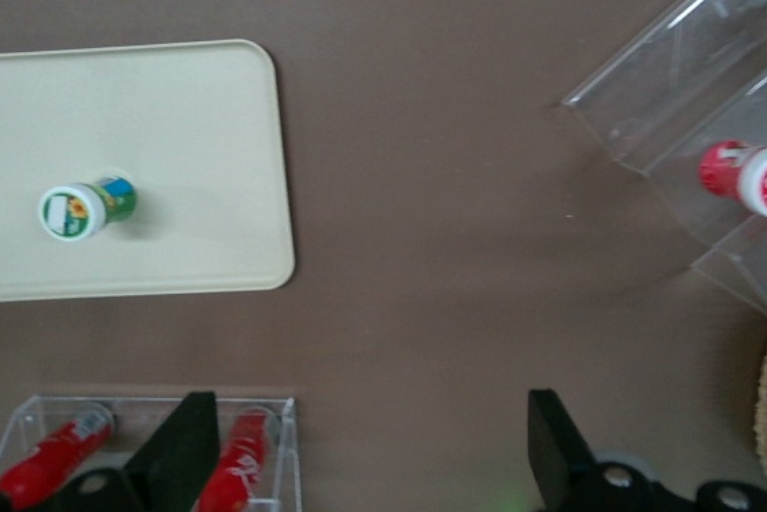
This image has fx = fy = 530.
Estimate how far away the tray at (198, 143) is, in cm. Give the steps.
True size: about 27.1 cm
Opposite edges: (119, 49), (130, 296)
Apparent size = sqrt((130 - 119)^2 + (296 - 49)^2) = 247 px
Depth = focal length * true size / apparent size = 530 * 27.1 / 247 = 58.1 cm
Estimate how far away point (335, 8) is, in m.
0.531
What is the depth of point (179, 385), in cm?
62.5
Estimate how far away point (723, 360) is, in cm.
60.7
